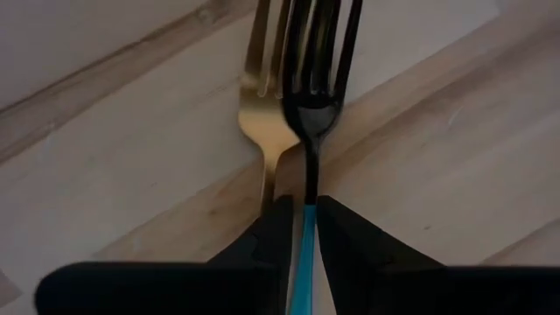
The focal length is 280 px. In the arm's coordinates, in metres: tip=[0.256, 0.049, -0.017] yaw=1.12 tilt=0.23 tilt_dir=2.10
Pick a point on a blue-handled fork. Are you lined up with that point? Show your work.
Blue-handled fork: pixel (308, 115)
Where the gripper would land: (308, 209)
Error right in the picture ≈ -0.003 m
Error up in the picture ≈ 0.035 m
Picture right, in the arm's axes = (cos(yaw), sin(yaw)) = (cos(1.12), sin(1.12)) = (0.436, 0.900)
Picture up, in the arm's axes = (-sin(yaw), cos(yaw)) = (-0.900, 0.436)
Move = error right * picture right + error up * picture up = -0.003 * (0.436, 0.900) + 0.035 * (-0.900, 0.436) = (-0.033, 0.013) m
Goal = tip + move = (0.256, 0.049) + (-0.033, 0.013) = (0.223, 0.062) m
Distance to move = sqrt((-0.033)^2 + 0.013^2) = 0.035 m
Lined up (within 0.02 m)? 0.035 >= 0.02, so no
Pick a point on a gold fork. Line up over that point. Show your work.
Gold fork: pixel (264, 115)
Where the gripper would land: (308, 209)
Error right in the picture ≈ -0.017 m
Error up in the picture ≈ 0.036 m
Picture right, in the arm's axes = (cos(yaw), sin(yaw)) = (cos(1.12), sin(1.12)) = (0.436, 0.900)
Picture up, in the arm's axes = (-sin(yaw), cos(yaw)) = (-0.900, 0.436)
Move = error right * picture right + error up * picture up = -0.017 * (0.436, 0.900) + 0.036 * (-0.900, 0.436) = (-0.040, 0.000) m
Goal = tip + move = (0.256, 0.049) + (-0.040, 0.000) = (0.216, 0.049) m
Distance to move = sqrt((-0.040)^2 + 0.000^2) = 0.040 m
Lined up before the move (within 0.02 m)? 0.040 >= 0.02, so no
